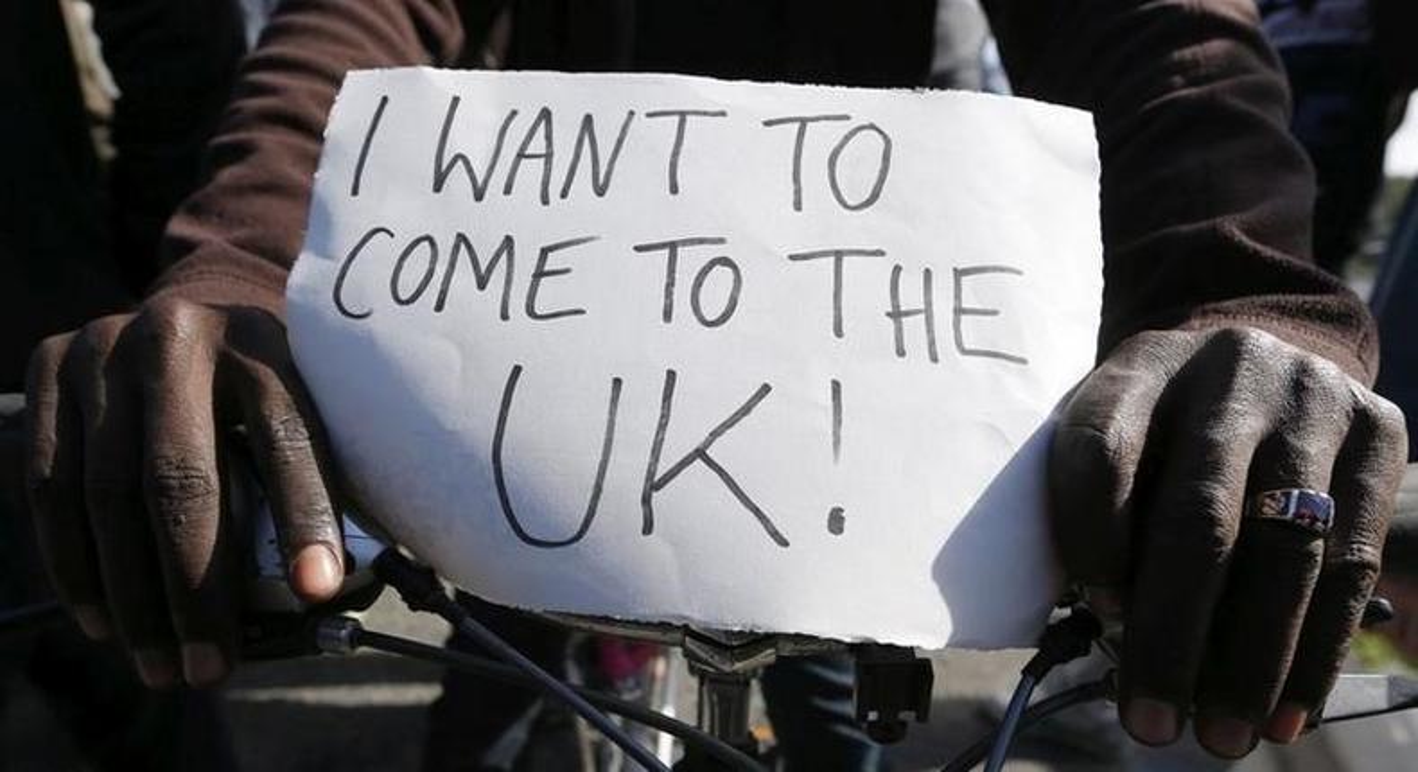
What's the biggest dimension of the white paper sign at (706, 342)? No need to be exact.
Answer: around 10 inches
